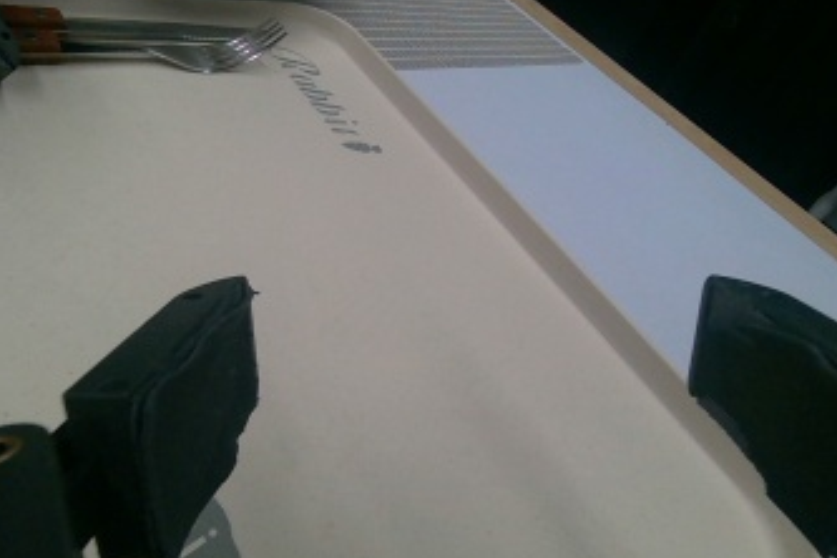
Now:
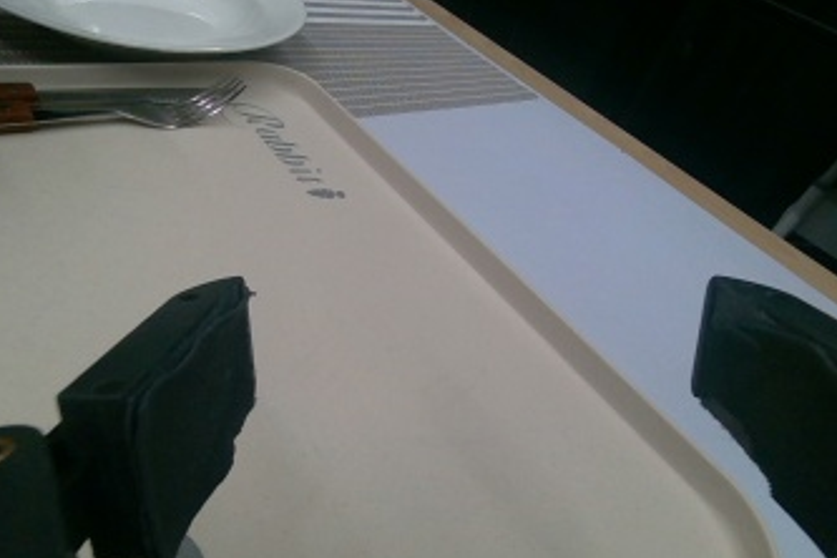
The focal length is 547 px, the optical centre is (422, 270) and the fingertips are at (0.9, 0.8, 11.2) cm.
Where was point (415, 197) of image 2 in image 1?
[455, 156]
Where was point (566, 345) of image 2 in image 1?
[605, 320]
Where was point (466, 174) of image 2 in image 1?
[506, 136]
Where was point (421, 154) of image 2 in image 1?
[460, 112]
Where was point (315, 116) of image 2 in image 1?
[351, 64]
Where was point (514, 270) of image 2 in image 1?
[554, 238]
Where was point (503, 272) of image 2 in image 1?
[543, 240]
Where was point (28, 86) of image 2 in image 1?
[55, 12]
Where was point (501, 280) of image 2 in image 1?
[540, 248]
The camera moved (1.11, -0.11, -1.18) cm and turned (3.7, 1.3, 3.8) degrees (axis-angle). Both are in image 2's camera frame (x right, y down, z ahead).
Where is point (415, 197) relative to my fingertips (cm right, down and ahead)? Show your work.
Match in image 1: (455, 156)
Lens distortion: small
Without the rotation = (455, 156) rotated by (-3.7, -1.3, -3.8) degrees = (436, 191)
Shift in x = 436 - 415 = 21 px
Pixels from centre = 436 - 422 = 14 px
Depth = (focal length * move right - pixels from centre * move ahead) / shift = (547 * 1.11 - 14 * (-1.18)) / 21 = (607.17 - (-16.52)) / 21 = 623.69 / 21 = 29.7 cm
Right of the camera = (x - centre x) * depth / focal length = (415 - 422) * 29.7 / 547 = -0.4 cm
Down from the camera = (y - centre y) * depth / focal length = (197 - 270) * 29.7 / 547 = -4.0 cm
Offset = (right, down, depth) - fingertips = (-0.4, -4.0, 29.7) - (0.9, 0.8, 11.2) = (-1.3, -4.8, 18.5) cm
Between the fingers? no
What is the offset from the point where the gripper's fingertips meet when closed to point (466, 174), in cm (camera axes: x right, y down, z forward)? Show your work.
Match in image 1: (506, 136)
Lens distortion: small
Without the rotation = (506, 136) rotated by (-3.7, -1.3, -3.8) degrees = (485, 168)
Shift in x = 485 - 466 = 19 px
Pixels from centre = 485 - 422 = 63 px
Depth = (focal length * move right - pixels from centre * move ahead) / shift = (547 * 1.11 - 63 * (-1.18)) / 19 = (607.17 - (-74.34)) / 19 = 681.51 / 19 = 35.9 cm
Right of the camera = (x - centre x) * depth / focal length = (466 - 422) * 35.9 / 547 = 2.9 cm
Down from the camera = (y - centre y) * depth / focal length = (174 - 270) * 35.9 / 547 = -6.3 cm
Offset = (right, down, depth) - fingertips = (2.9, -6.3, 35.9) - (0.9, 0.8, 11.2) = (2.0, -7.1, 24.7) cm
Between the fingers? no
